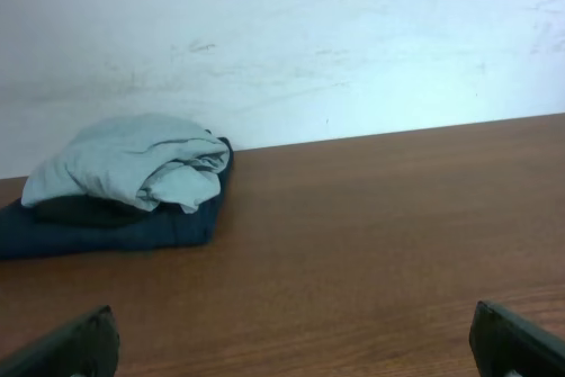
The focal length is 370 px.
fingertip plane to the dark blue cloth at pixel x=7, y=236:
255 millimetres.
the light garment at pixel x=144, y=160 depth estimate:
392 millimetres.
required lateral move for the dark blue cloth at pixel x=7, y=236:
Left.
lateral correction for the light garment at pixel x=144, y=160:
Left.
